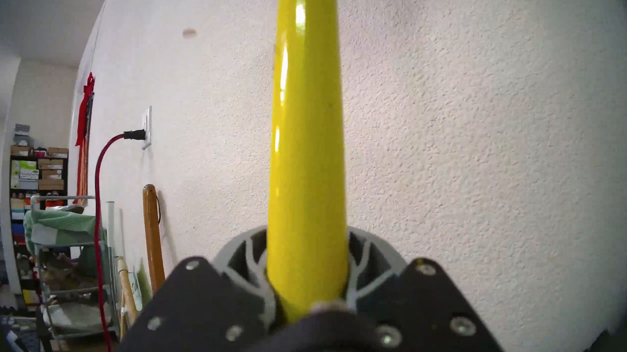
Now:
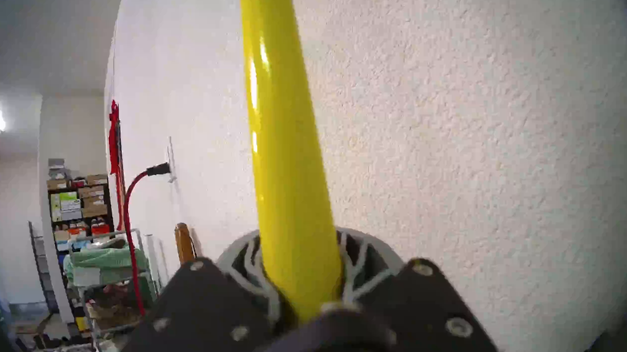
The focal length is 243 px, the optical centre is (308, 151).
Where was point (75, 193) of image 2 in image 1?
[35, 163]
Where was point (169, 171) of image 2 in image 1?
[144, 137]
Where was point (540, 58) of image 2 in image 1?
[440, 55]
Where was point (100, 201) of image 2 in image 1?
[58, 176]
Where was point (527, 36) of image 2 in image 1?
[434, 41]
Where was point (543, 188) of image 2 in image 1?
[434, 137]
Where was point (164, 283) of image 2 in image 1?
[118, 252]
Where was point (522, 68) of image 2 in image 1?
[427, 61]
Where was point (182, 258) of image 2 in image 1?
[146, 216]
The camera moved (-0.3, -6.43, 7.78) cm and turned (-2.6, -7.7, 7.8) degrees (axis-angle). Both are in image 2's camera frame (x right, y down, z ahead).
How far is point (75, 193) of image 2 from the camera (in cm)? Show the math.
In image 1: (35, 163)
Lens distortion: too large to triangulate
Depth by eye ≈ 235.4 cm
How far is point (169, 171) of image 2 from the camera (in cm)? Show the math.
In image 1: (144, 137)
Lens distortion: too large to triangulate
Depth by eye ≈ 62.8 cm
